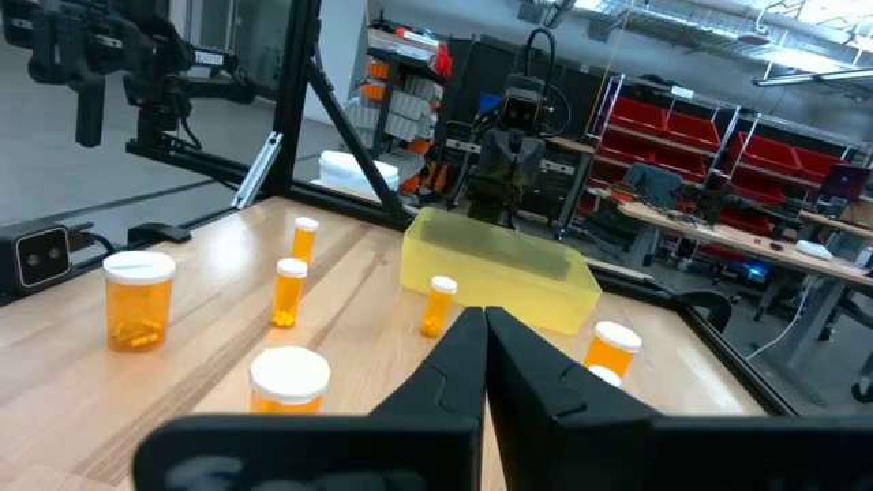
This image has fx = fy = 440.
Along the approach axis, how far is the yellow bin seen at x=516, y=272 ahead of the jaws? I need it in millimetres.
Approximately 390 mm
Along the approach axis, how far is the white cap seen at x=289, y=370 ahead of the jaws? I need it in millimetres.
Approximately 120 mm
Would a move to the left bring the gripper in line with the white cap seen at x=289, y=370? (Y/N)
Y
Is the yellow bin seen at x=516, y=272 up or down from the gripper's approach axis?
Down
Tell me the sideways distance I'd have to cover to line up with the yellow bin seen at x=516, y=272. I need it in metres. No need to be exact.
Right: 0.08 m
